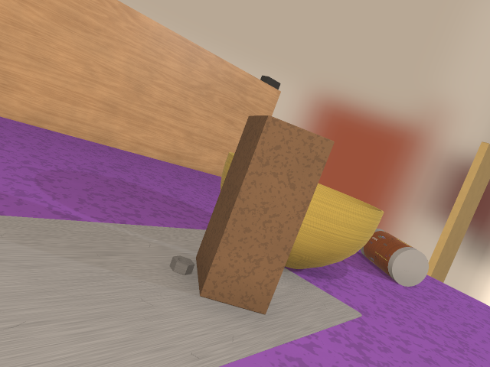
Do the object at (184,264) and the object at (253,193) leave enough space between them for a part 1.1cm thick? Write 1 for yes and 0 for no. 0
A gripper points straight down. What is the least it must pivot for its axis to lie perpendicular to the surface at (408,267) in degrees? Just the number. 90
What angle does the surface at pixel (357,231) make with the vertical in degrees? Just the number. 7
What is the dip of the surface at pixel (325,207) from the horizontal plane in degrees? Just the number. 88
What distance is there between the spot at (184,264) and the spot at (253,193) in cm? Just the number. 10.0
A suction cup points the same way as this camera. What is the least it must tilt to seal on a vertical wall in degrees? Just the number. 6
